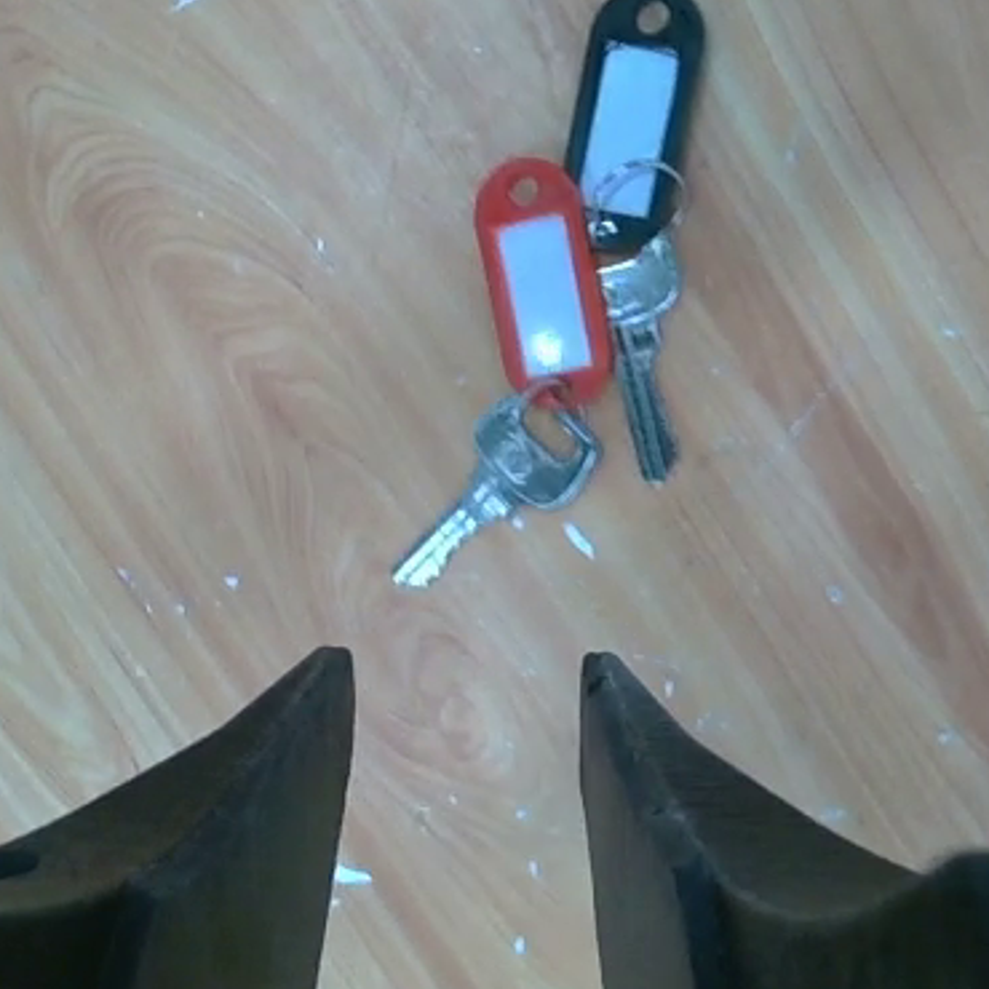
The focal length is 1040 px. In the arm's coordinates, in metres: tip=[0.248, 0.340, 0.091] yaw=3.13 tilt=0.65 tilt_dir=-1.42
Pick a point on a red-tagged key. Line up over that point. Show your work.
Red-tagged key: at (530, 220)
Going straight down, the gripper lands at: (520, 553)
Gap right in the image ≈ 0.003 m
Gap up in the image ≈ 0.067 m
Image right, in the arm's axes = (cos(yaw), sin(yaw)) = (cos(3.13), sin(3.13)) = (-1.000, 0.012)
Image up, in the arm's axes = (-sin(yaw), cos(yaw)) = (-0.012, -1.000)
Move = gap right · image right + gap up · image up = 0.003 · (-1.000, 0.012) + 0.067 · (-0.012, -1.000) = (-0.004, -0.067) m
Goal = tip + move = (0.248, 0.340) + (-0.004, -0.067) = (0.244, 0.273) m
Length of the move = √((-0.004)² + (-0.067)²) = 0.067 m
Lined up already (within 0.02 m)? 0.067 ≥ 0.02, so no
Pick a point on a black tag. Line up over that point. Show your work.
Black tag: at (650, 28)
Going straight down, the gripper lands at: (520, 553)
Gap right in the image ≈ 0.025 m
Gap up in the image ≈ 0.102 m
Image right, in the arm's axes = (cos(yaw), sin(yaw)) = (cos(3.13), sin(3.13)) = (-1.000, 0.012)
Image up, in the arm's axes = (-sin(yaw), cos(yaw)) = (-0.012, -1.000)
Move = gap right · image right + gap up · image up = 0.025 · (-1.000, 0.012) + 0.102 · (-0.012, -1.000) = (-0.026, -0.102) m
Goal = tip + move = (0.248, 0.340) + (-0.026, -0.102) = (0.222, 0.238) m
Length of the move = √((-0.026)² + (-0.102)²) = 0.105 m
Lined up already (within 0.02 m)? 0.105 ≥ 0.02, so no
